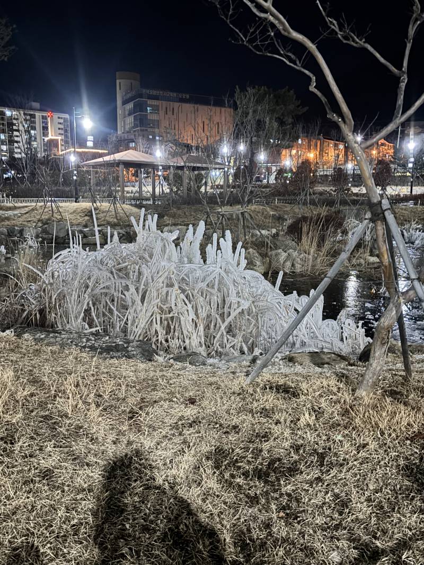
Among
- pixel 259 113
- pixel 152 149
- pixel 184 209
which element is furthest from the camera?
pixel 152 149

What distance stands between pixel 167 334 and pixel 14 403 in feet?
6.49

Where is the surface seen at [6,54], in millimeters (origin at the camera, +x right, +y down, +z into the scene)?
(-6361, -7057, 14328)

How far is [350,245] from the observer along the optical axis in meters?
2.78

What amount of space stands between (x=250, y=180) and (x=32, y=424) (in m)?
13.1

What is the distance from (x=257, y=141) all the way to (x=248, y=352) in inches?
754

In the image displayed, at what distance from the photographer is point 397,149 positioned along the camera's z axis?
31.6 m

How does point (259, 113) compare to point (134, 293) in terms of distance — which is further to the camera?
point (259, 113)

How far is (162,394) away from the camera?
2.79 meters

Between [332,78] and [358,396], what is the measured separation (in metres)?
1.91

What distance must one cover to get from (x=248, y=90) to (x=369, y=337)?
63.8 feet

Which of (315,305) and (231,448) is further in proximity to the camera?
(315,305)

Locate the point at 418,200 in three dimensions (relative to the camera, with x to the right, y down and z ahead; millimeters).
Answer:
(8965, -3568, 20141)

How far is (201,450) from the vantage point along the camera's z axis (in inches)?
84.8

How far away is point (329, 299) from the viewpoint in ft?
28.0

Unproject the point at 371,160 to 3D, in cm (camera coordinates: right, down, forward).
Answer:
(488, -375, 1421)

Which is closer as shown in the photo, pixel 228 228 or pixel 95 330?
pixel 95 330

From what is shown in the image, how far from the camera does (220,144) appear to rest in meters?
22.6

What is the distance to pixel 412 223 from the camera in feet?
51.5

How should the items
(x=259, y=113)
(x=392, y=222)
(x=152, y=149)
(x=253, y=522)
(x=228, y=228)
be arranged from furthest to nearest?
(x=152, y=149) → (x=259, y=113) → (x=228, y=228) → (x=392, y=222) → (x=253, y=522)

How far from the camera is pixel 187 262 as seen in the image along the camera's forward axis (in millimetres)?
4797

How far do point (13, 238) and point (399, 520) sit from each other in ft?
36.9

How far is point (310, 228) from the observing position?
11.9 m
